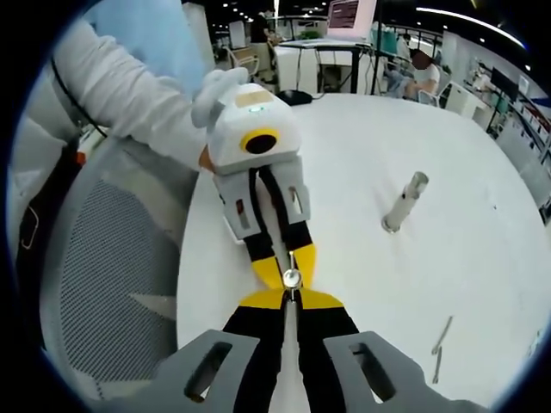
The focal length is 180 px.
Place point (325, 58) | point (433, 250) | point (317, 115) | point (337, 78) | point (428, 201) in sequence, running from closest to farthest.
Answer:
point (433, 250)
point (428, 201)
point (317, 115)
point (325, 58)
point (337, 78)

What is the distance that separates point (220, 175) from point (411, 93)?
210.5cm

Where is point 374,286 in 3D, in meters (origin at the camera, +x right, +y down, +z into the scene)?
(0.094, 0.081, 0.163)

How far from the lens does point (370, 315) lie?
146mm

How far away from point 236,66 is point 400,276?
2874 millimetres

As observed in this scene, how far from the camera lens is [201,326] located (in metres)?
0.150

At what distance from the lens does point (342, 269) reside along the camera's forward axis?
17.8 centimetres

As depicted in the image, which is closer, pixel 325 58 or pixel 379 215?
pixel 379 215

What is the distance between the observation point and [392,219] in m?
0.188

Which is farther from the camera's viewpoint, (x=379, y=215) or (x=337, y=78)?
(x=337, y=78)

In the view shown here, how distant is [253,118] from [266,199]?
0.144 metres

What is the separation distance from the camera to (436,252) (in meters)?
0.170

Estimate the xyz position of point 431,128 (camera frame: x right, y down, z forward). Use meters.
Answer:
(0.412, -0.228, 0.347)

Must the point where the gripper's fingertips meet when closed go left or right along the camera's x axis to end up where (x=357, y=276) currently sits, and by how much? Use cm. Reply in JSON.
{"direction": "right", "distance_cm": 7.3}

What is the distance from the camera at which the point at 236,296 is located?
0.170 metres

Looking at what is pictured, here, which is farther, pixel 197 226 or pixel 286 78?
pixel 286 78

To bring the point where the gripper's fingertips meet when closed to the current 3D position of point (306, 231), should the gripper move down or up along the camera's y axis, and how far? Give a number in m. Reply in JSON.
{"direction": "up", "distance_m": 0.043}

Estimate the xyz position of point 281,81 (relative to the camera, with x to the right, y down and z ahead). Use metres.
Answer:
(-0.028, -1.374, 1.600)

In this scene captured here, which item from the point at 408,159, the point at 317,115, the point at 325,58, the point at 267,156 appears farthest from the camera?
the point at 325,58

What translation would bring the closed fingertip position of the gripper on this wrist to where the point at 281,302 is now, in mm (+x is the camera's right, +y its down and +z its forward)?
(-6, -13, -38)

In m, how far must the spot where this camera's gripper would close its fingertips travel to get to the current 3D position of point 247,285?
0.069

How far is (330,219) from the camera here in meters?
0.215

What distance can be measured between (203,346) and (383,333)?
6.77 inches

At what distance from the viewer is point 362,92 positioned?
1557mm

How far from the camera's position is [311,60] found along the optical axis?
1330mm

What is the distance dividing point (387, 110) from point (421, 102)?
5.555ft

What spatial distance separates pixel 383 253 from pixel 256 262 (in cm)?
14.1
